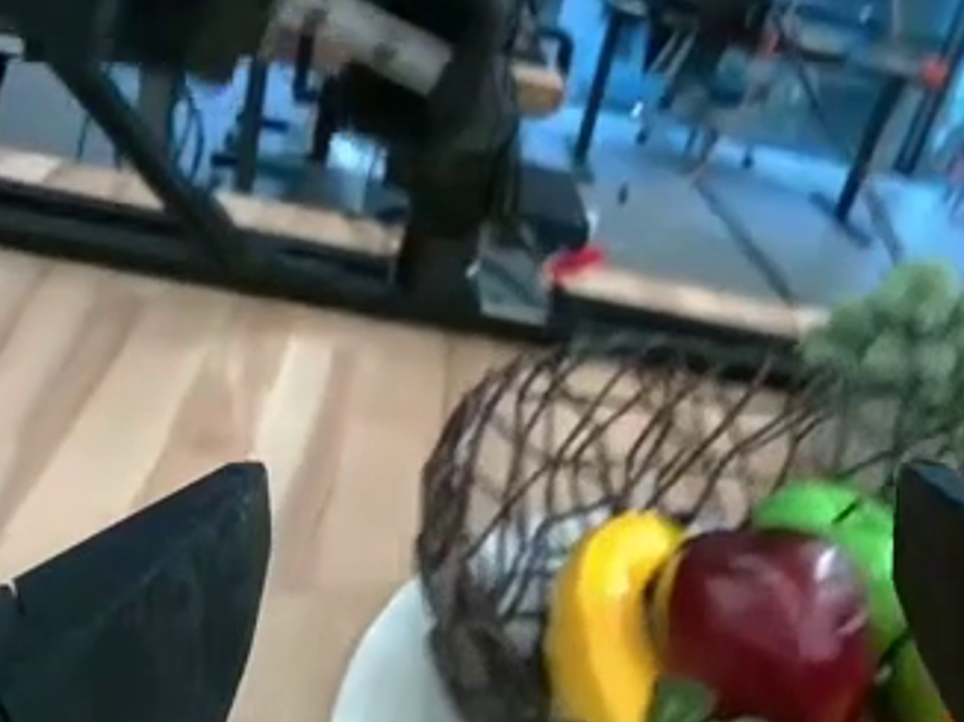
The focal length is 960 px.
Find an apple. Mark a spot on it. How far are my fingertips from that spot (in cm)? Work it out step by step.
Where the fingertips would meet: at (602, 515), depth ≈ 10.9 cm
Apple: at (762, 608), depth ≈ 31.6 cm
Ahead = object depth - fingertip depth = 31.6 - 10.9 = 20.7 cm
Right of the fingertips ≈ 7.3 cm
Down from the fingertips ≈ 6.6 cm
Straight-line distance = √(ahead² + right² + down²) = √(20.7² + 7.3² + 6.6²) = 22.9 cm
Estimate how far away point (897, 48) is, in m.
4.21
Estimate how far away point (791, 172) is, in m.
4.41
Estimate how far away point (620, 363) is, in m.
0.68
